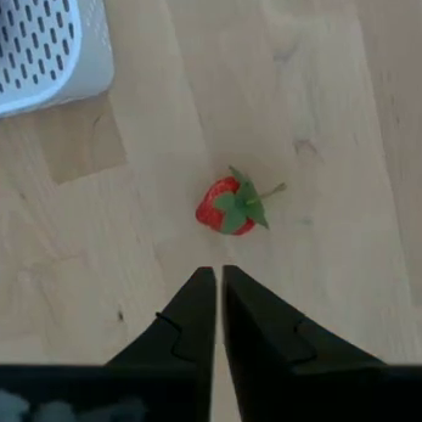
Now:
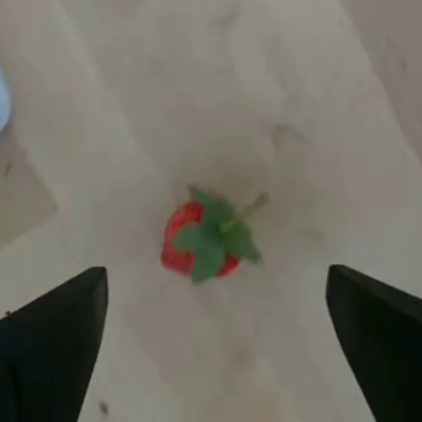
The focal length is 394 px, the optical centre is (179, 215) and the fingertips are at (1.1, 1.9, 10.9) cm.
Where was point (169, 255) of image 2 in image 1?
[205, 212]
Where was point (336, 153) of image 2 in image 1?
[337, 168]
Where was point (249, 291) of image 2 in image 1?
[252, 250]
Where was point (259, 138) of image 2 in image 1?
[286, 144]
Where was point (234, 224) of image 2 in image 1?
[256, 200]
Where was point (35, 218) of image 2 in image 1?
[108, 162]
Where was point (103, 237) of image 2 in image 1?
[156, 188]
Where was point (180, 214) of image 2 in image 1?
[221, 184]
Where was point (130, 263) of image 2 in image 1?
[170, 211]
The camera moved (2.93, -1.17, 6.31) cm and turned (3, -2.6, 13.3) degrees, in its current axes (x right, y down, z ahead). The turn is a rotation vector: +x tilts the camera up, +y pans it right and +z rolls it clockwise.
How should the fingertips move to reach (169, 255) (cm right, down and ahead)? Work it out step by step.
In image 1: (205, 212)
Lens distortion: small
With the camera's turn undone = (205, 212) rotated by (-3, 2.6, -13.3) degrees = (224, 224)
Disparity in x = 224 - 169 = 55 px
Pixels from centre = 224 - 179 = 45 px
Depth = (focal length * move right - pixels from centre * move ahead) / disparity = (394 * 2.93 - 45 * 6.31) / 55 = (1154.42 - 283.95) / 55 = 870.47 / 55 = 15.8 cm
Right of the camera = (x - centre x) * depth / focal length = (169 - 179) * 15.8 / 394 = -0.4 cm
Down from the camera = (y - centre y) * depth / focal length = (255 - 215) * 15.8 / 394 = 1.6 cm
From the fingertips = (right, down, depth) - fingertips = (-0.4, 1.6, 15.8) - (1.1, 1.9, 10.9) = (-1.5, -0.3, 4.9) cm
Between the fingers? no
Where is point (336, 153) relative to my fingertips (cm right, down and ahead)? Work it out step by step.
In image 1: (337, 168)
Lens distortion: small
With the camera's turn undone = (337, 168) rotated by (-3, 2.6, -13.3) degrees = (344, 150)
Disparity in x = 344 - 336 = 8 px, too small to triangulate
Estimated depth ≈ 16.8 cm
Right of the camera = (x - centre x) * depth / focal length = (336 - 179) * 16.8 / 394 = 6.7 cm
Down from the camera = (y - centre y) * depth / focal length = (153 - 215) * 16.8 / 394 = -2.6 cm
From the fingertips = (right, down, depth) - fingertips = (6.7, -2.6, 16.8) - (1.1, 1.9, 10.9) = (5.6, -4.5, 5.9) cm
Between the fingers? no
